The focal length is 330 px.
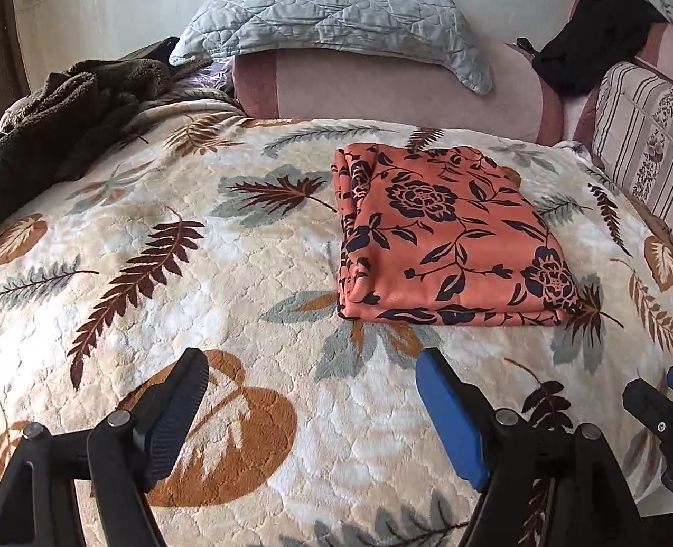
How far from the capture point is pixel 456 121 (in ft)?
2.056

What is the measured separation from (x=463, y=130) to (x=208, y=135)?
520 millimetres

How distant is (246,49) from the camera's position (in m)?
0.483

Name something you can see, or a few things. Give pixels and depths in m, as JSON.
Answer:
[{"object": "folded orange cloth", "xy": [444, 241], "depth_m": 0.279}]

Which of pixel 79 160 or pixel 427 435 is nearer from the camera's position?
pixel 427 435

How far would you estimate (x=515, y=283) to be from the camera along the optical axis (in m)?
0.251

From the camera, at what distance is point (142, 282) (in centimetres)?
27.1

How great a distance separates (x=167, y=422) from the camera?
7.2 cm

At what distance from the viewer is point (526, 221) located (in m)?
0.302

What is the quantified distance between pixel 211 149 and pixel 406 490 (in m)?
0.519

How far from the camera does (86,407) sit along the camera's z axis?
0.180 m

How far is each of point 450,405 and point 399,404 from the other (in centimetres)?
14.8

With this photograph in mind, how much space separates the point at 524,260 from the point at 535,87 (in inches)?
24.53

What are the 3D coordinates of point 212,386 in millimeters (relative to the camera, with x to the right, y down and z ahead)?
(-90, 84, 216)

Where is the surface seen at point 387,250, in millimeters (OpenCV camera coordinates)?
(43, -19, 268)

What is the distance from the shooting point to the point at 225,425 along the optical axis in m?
0.198

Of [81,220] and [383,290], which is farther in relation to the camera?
[81,220]

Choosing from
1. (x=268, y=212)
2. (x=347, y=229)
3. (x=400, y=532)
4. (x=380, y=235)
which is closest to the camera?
(x=400, y=532)
